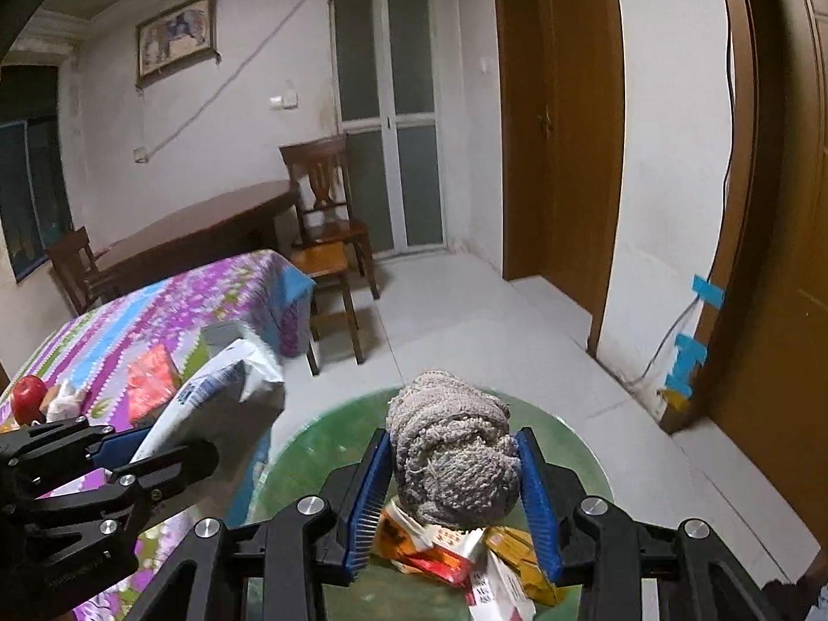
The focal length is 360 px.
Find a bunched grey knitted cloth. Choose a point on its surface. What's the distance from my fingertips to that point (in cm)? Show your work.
Where the fingertips would meet: pixel (455, 444), depth ≈ 12.9 cm
Bunched grey knitted cloth: pixel (453, 455), depth ≈ 10.0 cm
Ahead = object depth - fingertip depth = 10.0 - 12.9 = -2.9 cm
Right of the fingertips ≈ -0.1 cm
Down from the fingertips ≈ -0.5 cm
Distance = √(ahead² + right² + down²) = √((-2.9)² + (-0.1)² + (-0.5)²) = 2.9 cm
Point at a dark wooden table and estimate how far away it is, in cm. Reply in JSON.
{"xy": [196, 233], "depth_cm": 93.3}
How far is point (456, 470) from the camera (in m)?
0.098
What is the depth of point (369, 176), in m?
2.169
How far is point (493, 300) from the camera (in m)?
1.949
